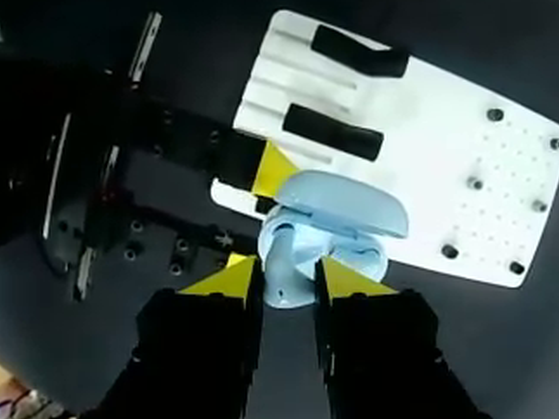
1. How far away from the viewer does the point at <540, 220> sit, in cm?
About 28.2 cm.
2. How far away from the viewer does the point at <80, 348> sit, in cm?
About 32.6 cm.
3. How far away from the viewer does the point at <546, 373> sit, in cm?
About 32.8 cm.
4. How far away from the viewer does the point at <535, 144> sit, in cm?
About 26.8 cm.
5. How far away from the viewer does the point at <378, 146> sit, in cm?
About 23.4 cm.
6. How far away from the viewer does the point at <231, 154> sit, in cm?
About 13.4 cm.
